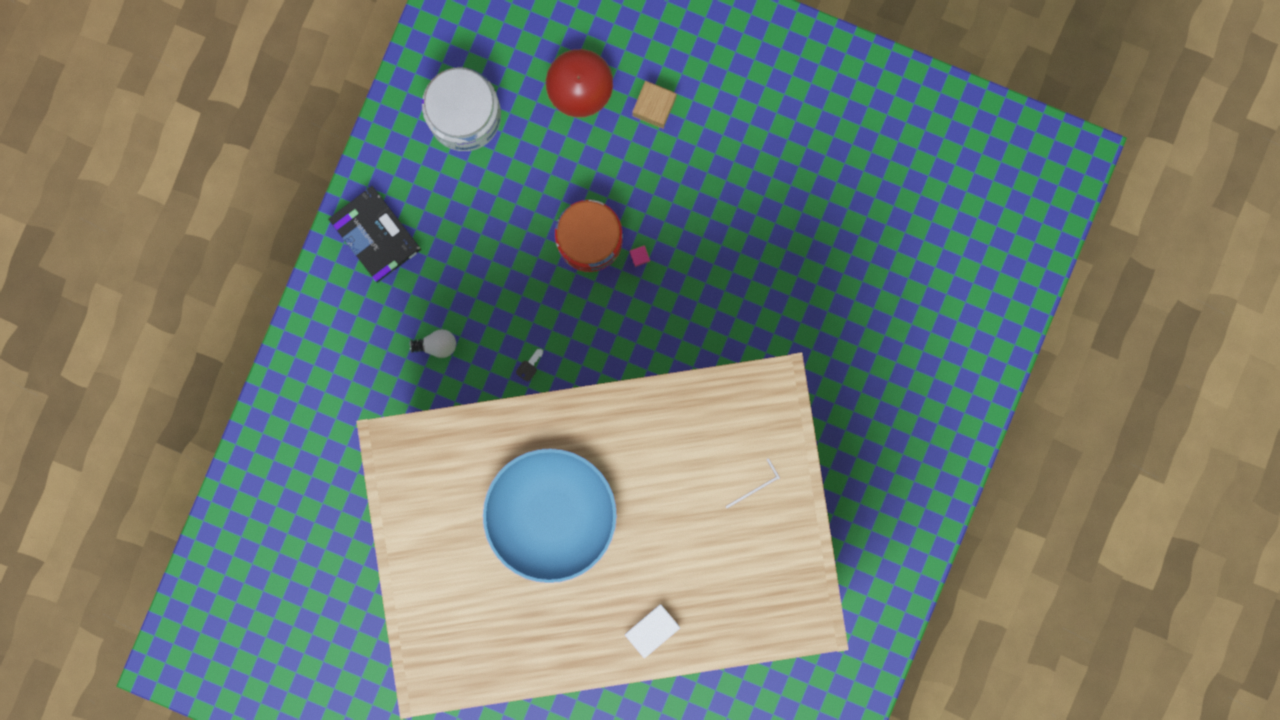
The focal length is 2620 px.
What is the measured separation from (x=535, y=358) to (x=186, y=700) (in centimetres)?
57.3

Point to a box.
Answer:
(374, 234)

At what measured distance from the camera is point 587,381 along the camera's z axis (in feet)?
10.165

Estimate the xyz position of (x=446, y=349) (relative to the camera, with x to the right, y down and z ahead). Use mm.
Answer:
(-226, -12, 3070)

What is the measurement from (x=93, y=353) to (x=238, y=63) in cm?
48.5

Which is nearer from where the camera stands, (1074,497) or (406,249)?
(406,249)

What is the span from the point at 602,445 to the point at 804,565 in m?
0.226

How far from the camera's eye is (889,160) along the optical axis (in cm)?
311.2

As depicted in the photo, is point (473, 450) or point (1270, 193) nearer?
point (473, 450)

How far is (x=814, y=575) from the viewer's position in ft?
8.278

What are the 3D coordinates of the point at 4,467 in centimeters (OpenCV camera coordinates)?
(-94.6, 16.0, 390.5)

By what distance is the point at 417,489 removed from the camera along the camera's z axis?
252.7cm

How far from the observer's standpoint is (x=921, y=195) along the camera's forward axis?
3110 mm

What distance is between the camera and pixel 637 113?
3075mm

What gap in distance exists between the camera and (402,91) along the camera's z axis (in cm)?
311.5

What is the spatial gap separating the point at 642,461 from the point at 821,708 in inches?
26.26

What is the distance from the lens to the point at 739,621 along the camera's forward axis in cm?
252.1
